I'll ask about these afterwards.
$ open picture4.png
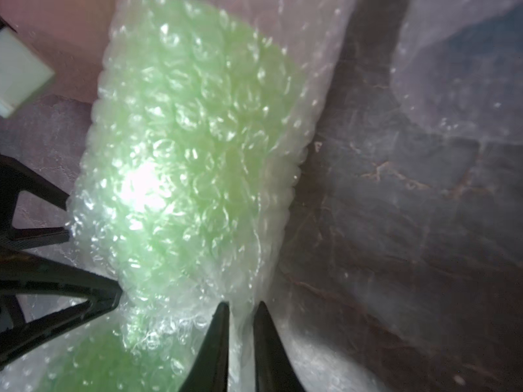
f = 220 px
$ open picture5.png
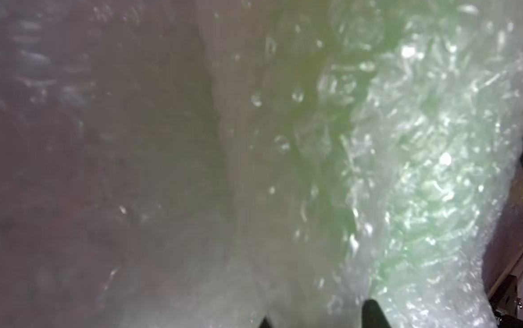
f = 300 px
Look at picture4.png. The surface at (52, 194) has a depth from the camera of 14.7 centimetres.
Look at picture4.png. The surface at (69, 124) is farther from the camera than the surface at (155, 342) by 11.6 centimetres.
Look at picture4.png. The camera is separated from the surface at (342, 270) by 11.9 centimetres.
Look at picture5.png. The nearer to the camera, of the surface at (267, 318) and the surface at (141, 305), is the surface at (267, 318).
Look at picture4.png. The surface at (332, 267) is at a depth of 12.0 centimetres.
